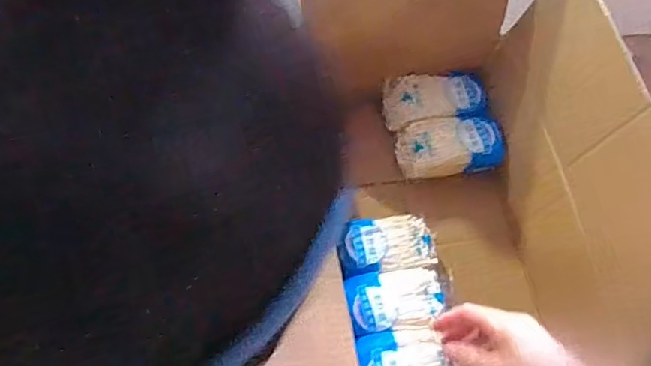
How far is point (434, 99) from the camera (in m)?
0.864
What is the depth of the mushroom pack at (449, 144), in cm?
84.5
